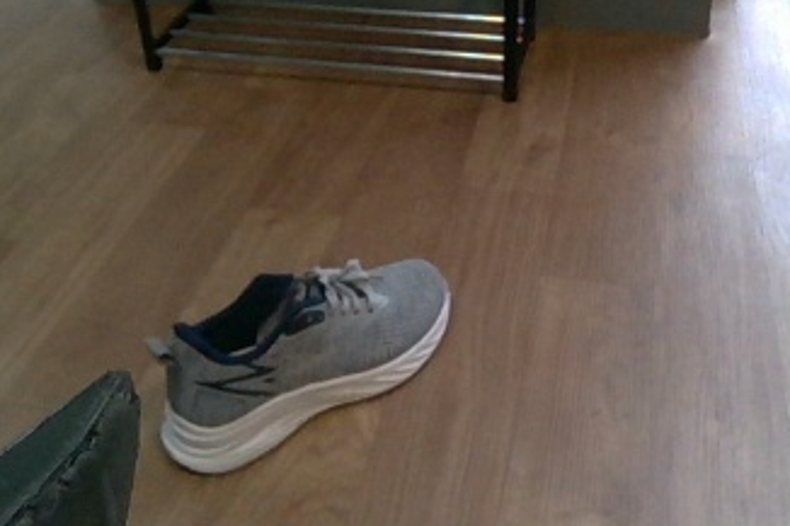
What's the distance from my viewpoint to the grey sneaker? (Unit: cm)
Roughly 71.7 centimeters

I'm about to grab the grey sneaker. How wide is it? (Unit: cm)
Roughly 11.1 centimeters

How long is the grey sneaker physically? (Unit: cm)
Roughly 24.6 centimeters

